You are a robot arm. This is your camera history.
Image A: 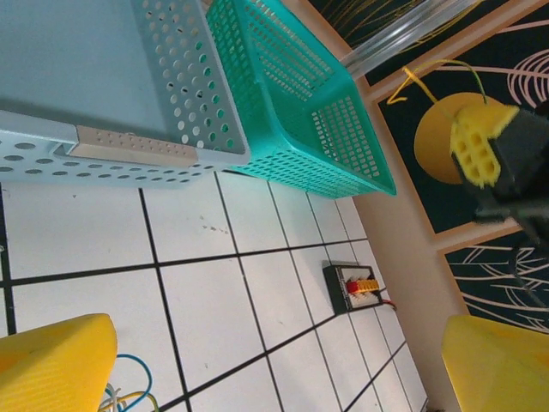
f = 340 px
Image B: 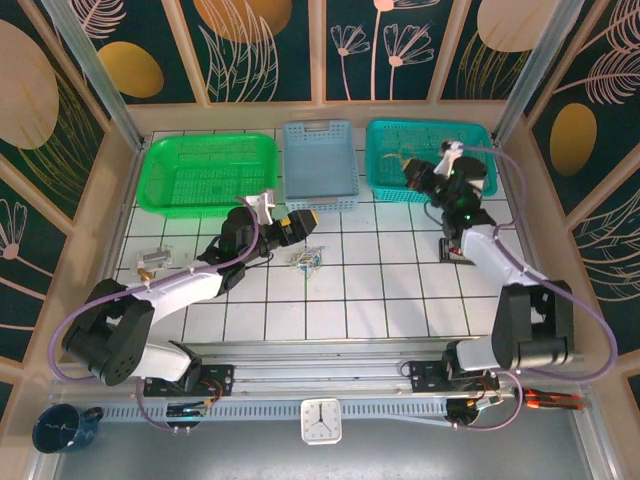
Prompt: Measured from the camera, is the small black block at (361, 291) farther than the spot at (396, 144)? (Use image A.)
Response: nope

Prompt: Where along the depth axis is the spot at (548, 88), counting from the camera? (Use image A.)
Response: 22.9 in or so.

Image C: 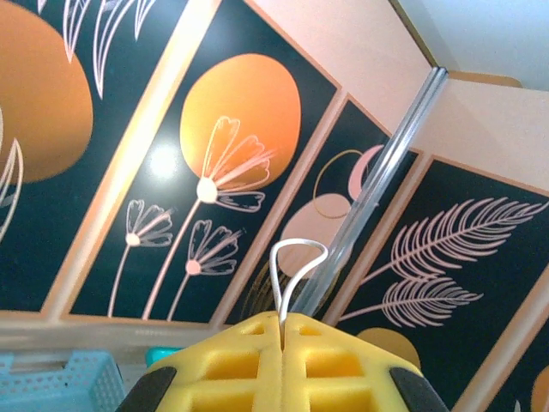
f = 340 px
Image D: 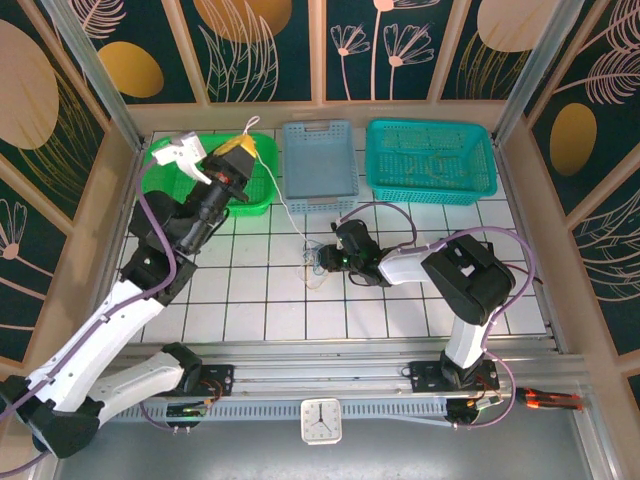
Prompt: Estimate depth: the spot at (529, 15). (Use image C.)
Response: Estimated at 79.3 in.

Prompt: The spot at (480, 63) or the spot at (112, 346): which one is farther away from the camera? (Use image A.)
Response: The spot at (480, 63), it's more distant.

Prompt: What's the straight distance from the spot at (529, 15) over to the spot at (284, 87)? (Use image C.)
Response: About 87.9 in.

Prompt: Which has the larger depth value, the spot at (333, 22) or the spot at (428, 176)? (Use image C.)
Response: The spot at (428, 176), I'd say.

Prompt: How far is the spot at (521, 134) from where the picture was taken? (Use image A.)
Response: 9.9 in from the camera.

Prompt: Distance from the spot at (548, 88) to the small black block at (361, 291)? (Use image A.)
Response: Straight line: 19.1 in.

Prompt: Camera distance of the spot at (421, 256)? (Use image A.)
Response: 26.8 in, roughly.

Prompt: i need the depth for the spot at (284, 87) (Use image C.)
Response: The camera is 25.6 in from the spot at (284, 87).

